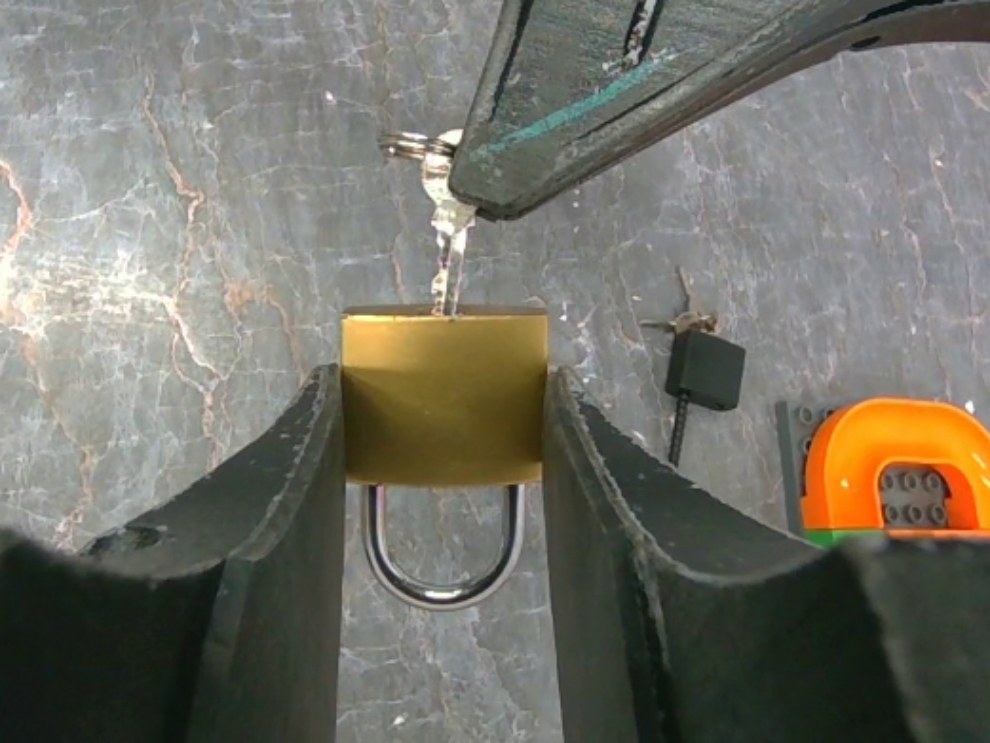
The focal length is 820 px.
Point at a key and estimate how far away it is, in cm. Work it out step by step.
Location: (455, 215)
Edges: (443, 133), (457, 305)
Size in pixels = √((457 - 443)² + (305 - 133)²) = 173 px
Actual size ≈ 3.1 cm
Distance = focal length · actual size / size in pixels = 820 · 3.1 / 173 = 14.7 cm
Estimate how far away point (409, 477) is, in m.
0.144
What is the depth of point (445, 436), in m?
0.144
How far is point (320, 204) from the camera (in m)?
0.368
